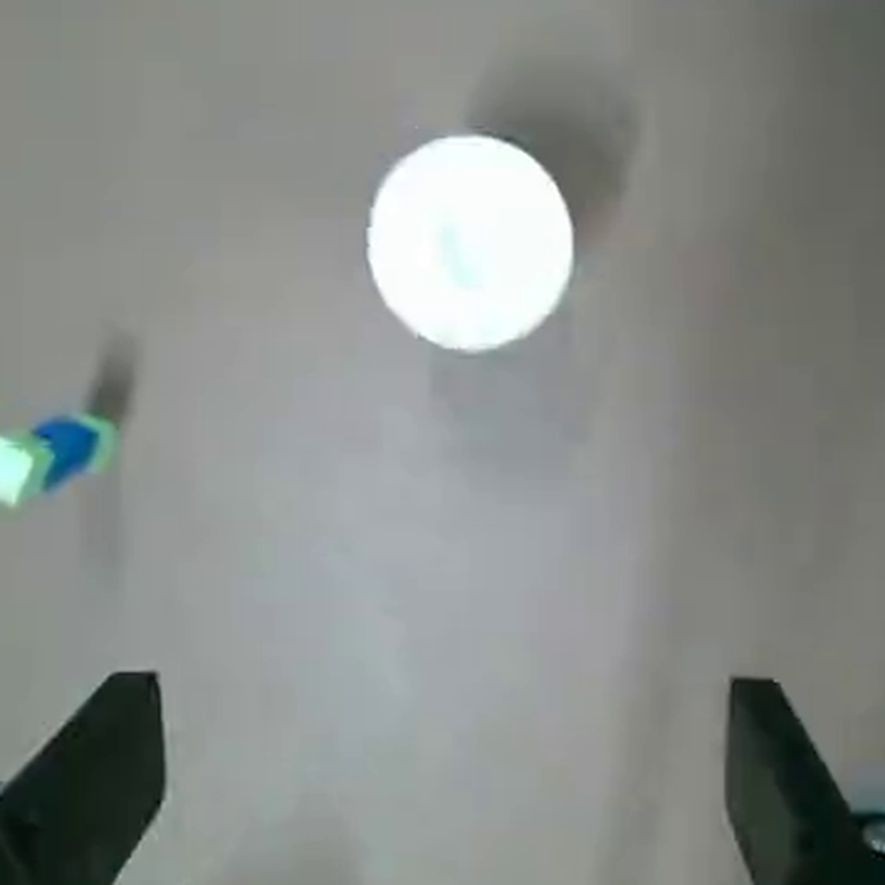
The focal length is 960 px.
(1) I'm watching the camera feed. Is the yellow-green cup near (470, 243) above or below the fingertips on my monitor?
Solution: above
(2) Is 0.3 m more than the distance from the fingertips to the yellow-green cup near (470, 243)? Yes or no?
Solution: yes
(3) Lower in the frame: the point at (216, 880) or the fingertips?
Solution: the point at (216, 880)
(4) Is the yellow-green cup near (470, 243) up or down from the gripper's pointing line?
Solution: up
